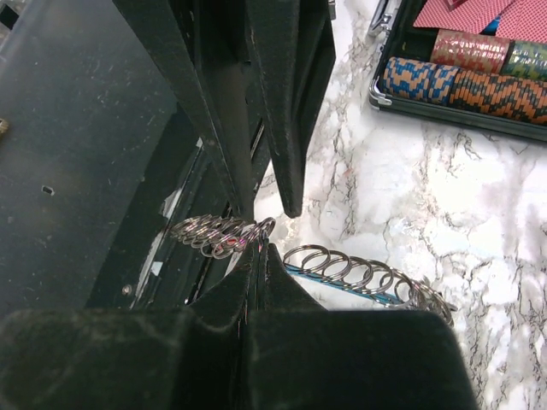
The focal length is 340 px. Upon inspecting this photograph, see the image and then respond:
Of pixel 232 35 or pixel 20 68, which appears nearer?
pixel 232 35

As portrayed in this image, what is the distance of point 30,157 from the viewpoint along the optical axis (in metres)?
0.484

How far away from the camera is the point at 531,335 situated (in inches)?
11.53

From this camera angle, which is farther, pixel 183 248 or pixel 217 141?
pixel 183 248

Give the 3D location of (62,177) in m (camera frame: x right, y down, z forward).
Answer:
(-0.294, -0.041, 0.459)

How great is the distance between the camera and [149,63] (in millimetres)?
485

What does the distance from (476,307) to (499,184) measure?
12.6 centimetres

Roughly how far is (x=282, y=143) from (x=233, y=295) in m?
0.054

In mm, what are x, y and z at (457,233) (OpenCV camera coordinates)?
(180, 27, 330)

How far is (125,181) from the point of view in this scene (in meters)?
0.434

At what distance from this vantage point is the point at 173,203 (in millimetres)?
409

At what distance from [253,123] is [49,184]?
11.82 inches

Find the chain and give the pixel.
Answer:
(350,266)

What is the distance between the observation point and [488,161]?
0.343 meters

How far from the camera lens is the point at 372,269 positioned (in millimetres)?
335

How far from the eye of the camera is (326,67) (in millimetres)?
147

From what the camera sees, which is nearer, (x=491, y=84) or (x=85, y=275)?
(x=491, y=84)

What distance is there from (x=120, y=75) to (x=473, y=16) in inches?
18.24
